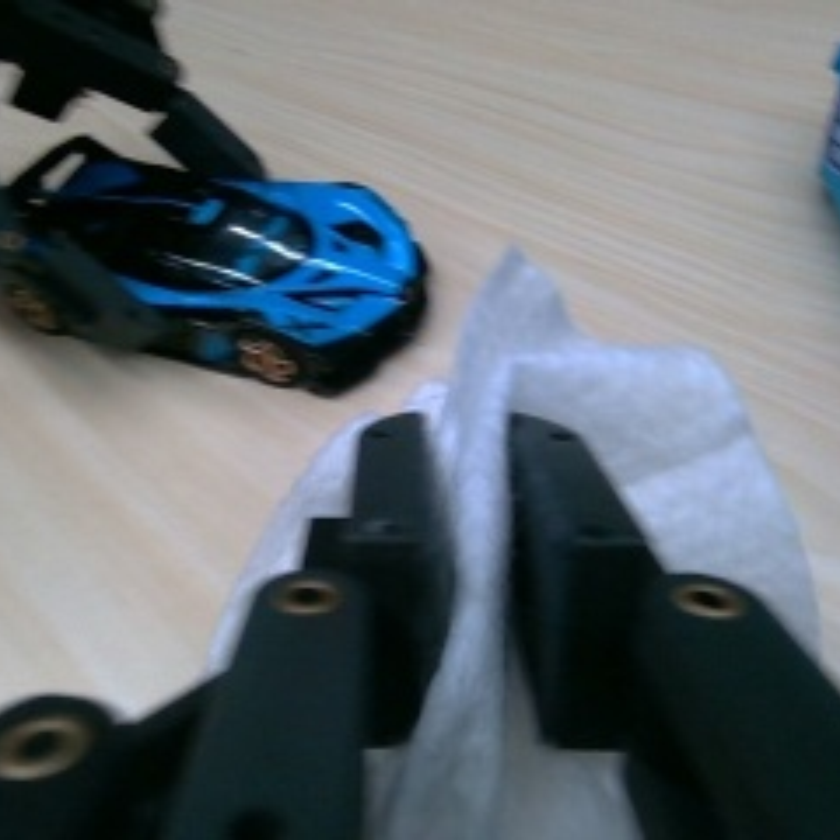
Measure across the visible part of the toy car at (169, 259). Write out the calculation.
Actual size ≈ 11.0 cm
Endpoints: (31, 235), (424, 304)
Size in the image = sqrt((424 - 31)^2 + (304 - 235)^2) = 399 px
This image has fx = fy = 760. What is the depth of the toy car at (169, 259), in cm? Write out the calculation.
Depth = focal length * actual size / size in the image = 760 * 11.0 / 399 = 21.0 cm
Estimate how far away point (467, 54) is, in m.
0.354
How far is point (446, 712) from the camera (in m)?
0.074
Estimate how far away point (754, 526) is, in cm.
10.6
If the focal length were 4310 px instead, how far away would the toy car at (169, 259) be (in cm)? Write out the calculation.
Depth = focal length * actual size / size in the image = 4310 * 11.0 / 399 = 118.8 cm
